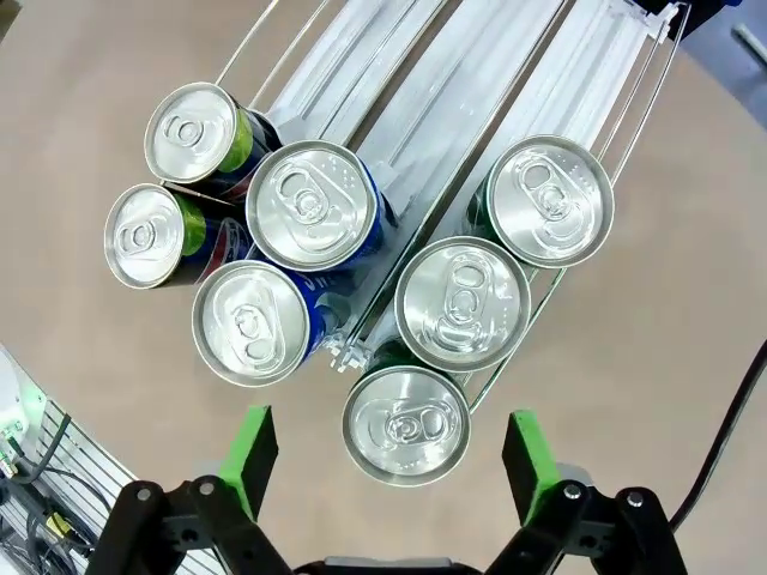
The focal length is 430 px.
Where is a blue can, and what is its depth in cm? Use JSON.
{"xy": [318, 215], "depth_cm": 16.1}
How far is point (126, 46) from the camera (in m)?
0.309
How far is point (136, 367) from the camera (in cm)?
33.0
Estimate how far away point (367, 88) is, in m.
0.288
